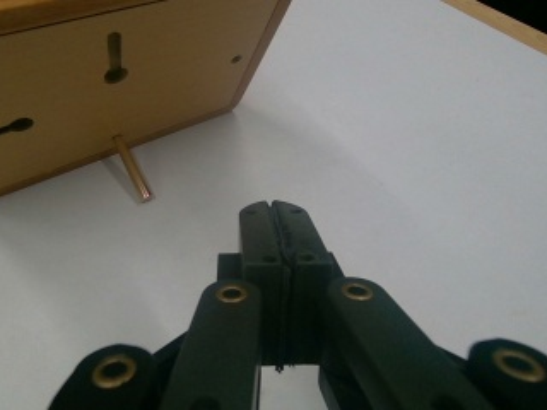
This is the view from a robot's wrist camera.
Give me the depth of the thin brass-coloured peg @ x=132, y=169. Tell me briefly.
About 194 millimetres.
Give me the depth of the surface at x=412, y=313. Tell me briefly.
About 179 millimetres.
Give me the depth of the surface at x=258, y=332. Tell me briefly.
About 61 millimetres.
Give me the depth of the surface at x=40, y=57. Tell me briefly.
About 122 millimetres.
